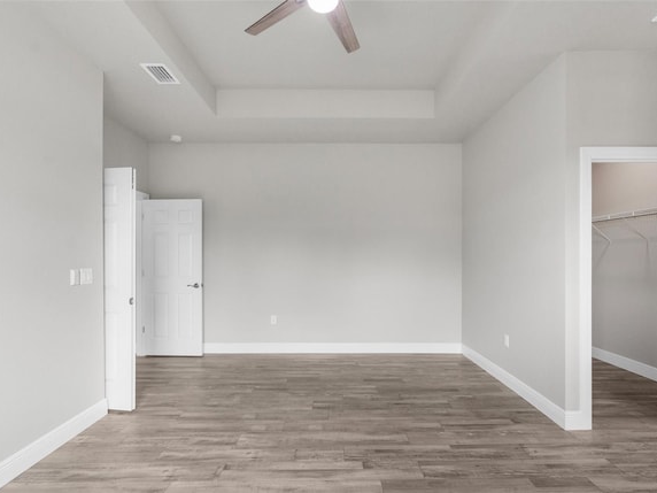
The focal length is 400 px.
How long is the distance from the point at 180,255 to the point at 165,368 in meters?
1.41

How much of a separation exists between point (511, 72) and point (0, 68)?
3.57 metres

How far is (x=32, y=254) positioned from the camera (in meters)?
2.54

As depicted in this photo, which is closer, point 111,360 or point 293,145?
point 111,360

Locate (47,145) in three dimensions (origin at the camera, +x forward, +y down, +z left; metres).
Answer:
(2.70, -0.67, 1.86)

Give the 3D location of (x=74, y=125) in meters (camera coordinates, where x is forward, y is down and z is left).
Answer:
(2.99, -0.89, 1.87)

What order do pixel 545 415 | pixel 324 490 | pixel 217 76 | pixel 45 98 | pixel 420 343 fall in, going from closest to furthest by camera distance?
1. pixel 324 490
2. pixel 45 98
3. pixel 545 415
4. pixel 217 76
5. pixel 420 343

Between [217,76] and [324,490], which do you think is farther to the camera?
[217,76]

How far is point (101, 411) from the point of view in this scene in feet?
10.7

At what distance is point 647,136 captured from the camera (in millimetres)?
2952

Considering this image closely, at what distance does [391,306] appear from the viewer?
5398 mm

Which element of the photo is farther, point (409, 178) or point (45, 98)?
point (409, 178)

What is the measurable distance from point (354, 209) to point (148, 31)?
10.7ft

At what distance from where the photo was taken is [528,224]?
11.6 ft

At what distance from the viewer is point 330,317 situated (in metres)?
5.39

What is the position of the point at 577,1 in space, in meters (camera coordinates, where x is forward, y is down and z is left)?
(2.40, -1.47, -1.50)

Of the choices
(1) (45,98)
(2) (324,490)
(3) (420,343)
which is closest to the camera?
(2) (324,490)

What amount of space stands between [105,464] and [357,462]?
5.18 feet

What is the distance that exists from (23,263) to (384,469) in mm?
2510

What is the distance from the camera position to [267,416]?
3.26 meters

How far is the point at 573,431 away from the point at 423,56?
10.9ft

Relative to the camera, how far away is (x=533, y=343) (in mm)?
3447

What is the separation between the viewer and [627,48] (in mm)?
2931
